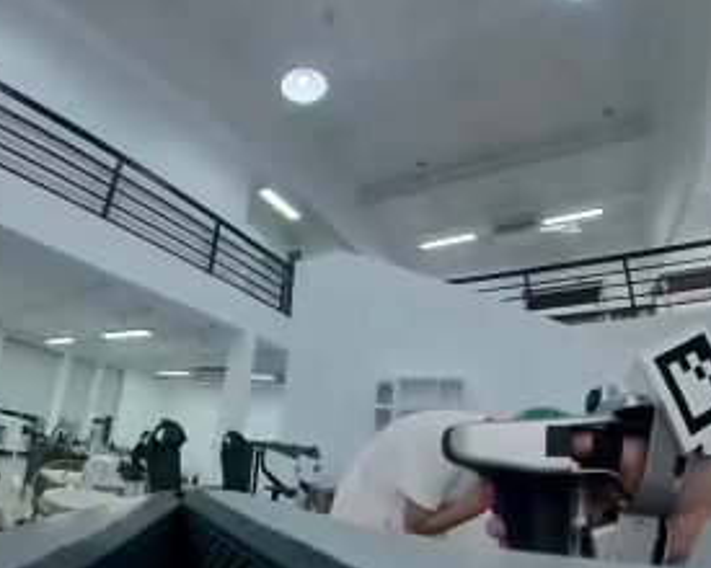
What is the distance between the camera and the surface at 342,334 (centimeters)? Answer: roughly 524.6 cm
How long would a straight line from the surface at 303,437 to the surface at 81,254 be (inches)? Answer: roughly 137.7 in
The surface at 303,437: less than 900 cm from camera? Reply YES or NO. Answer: YES
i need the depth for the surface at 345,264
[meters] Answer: roughly 5.692 m
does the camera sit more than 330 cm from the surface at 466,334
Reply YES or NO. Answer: YES
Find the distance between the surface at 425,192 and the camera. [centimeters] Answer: roughly 853.7 cm
